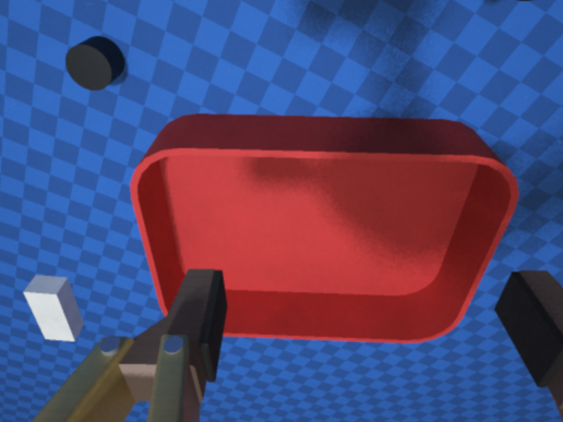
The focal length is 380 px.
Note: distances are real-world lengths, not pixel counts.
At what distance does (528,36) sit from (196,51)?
0.196 meters

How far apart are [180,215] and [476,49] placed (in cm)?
23.5

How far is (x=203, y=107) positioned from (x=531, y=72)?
208 mm

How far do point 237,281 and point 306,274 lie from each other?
64 millimetres

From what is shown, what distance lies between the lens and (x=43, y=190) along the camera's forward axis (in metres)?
0.295

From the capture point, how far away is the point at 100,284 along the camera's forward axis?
360 mm

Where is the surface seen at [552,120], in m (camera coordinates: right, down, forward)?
(0.179, -0.060, 0.252)

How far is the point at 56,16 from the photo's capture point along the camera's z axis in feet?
0.717

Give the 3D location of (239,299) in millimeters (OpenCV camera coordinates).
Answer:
(-39, 81, 347)

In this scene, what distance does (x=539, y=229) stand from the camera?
0.308m

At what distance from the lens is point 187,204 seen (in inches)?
11.67

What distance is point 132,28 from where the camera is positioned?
0.222 metres

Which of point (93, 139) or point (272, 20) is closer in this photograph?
point (272, 20)

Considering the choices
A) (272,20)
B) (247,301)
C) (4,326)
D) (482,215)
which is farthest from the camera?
(4,326)

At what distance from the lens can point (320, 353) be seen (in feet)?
1.380

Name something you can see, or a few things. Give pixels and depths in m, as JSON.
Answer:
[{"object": "cap", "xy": [95, 62], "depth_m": 0.213}, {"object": "block", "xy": [55, 308], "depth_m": 0.351}, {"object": "bin", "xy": [324, 220], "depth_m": 0.303}]

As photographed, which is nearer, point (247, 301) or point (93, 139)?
point (93, 139)

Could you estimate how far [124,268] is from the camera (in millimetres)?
347
